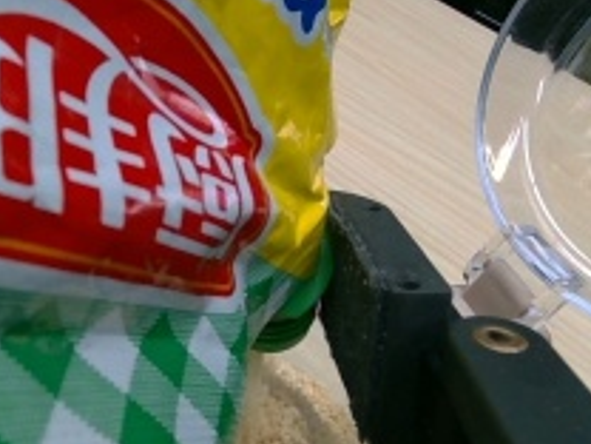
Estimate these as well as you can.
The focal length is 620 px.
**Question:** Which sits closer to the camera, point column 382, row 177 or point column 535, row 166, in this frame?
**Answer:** Point column 535, row 166.

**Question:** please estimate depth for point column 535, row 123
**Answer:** About 14.1 cm.

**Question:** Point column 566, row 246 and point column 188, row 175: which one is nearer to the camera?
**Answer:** Point column 188, row 175.

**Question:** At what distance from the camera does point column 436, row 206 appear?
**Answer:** About 32.6 cm.

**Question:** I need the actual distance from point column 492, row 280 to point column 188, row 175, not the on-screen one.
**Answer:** About 8.4 cm.

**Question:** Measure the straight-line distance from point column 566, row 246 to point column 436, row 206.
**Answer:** About 19.2 cm.

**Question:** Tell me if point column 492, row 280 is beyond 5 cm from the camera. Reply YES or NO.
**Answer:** YES.

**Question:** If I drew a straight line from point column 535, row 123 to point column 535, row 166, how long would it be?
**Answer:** About 0.9 cm.

